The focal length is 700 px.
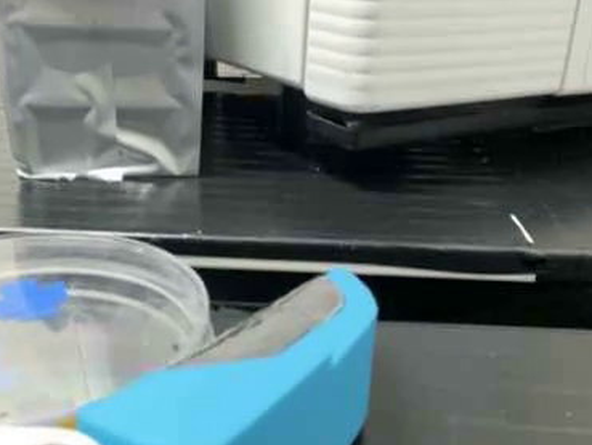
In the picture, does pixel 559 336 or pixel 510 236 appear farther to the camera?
pixel 510 236

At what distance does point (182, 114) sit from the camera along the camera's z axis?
327 millimetres

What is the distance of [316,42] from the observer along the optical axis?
31.1 centimetres

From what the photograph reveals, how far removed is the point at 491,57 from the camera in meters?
0.327

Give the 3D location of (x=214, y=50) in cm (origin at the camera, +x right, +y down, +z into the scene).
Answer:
(-4.7, -10.0, 40.1)

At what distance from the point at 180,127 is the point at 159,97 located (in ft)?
0.057

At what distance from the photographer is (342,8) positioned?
0.294 metres

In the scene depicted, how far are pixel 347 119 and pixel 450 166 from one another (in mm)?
74

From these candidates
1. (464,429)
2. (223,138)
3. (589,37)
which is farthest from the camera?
(223,138)

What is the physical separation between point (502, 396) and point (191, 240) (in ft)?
0.461

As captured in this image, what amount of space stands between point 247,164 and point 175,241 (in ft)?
0.306

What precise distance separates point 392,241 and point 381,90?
7.1 cm

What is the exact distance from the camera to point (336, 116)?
1.063 ft

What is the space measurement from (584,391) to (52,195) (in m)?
0.234

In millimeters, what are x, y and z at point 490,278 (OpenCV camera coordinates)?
(75, 22, 273)

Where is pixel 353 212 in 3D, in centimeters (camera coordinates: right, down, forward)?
(2.5, -0.4, 30.2)

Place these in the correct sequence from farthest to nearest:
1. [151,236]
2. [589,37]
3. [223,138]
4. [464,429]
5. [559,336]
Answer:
[223,138] > [589,37] > [151,236] > [559,336] > [464,429]

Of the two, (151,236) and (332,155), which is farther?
(332,155)

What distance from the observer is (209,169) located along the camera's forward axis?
34.9 centimetres

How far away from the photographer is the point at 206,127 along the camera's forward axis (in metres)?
0.415

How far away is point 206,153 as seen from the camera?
14.65 inches

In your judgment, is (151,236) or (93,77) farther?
(93,77)

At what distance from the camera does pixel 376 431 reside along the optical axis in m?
0.162
